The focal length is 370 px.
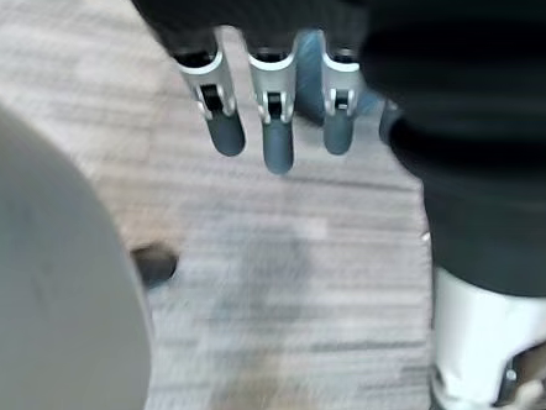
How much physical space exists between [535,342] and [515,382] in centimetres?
1.1

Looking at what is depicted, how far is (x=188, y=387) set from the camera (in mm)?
549

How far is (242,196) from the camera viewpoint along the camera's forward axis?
615 mm

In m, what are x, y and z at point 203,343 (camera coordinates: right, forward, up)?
(-0.102, 0.563, -0.207)

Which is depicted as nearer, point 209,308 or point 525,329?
point 525,329

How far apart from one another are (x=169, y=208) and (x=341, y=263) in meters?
0.292

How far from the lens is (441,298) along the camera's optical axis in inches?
2.63

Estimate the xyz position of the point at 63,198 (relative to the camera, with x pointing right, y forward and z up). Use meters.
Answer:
(-0.070, 0.137, 0.002)

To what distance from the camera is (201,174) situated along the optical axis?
23.93 inches

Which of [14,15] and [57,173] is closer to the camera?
[57,173]

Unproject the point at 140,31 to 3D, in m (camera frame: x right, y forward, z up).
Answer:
(-0.201, 0.632, 0.266)

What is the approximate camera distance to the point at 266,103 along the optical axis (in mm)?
154

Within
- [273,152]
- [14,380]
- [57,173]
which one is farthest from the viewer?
[273,152]

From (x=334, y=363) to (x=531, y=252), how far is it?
615 millimetres

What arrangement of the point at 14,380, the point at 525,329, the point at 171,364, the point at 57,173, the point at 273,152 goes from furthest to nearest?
the point at 171,364
the point at 273,152
the point at 57,173
the point at 14,380
the point at 525,329

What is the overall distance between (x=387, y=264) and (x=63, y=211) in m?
0.595

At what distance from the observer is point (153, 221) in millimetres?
581

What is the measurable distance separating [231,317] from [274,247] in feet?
0.420

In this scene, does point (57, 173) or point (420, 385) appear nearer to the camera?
point (57, 173)

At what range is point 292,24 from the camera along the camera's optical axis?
0.217 ft

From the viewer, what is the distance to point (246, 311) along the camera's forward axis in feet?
1.912

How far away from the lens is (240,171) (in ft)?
2.040

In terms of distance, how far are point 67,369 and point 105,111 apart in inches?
21.29
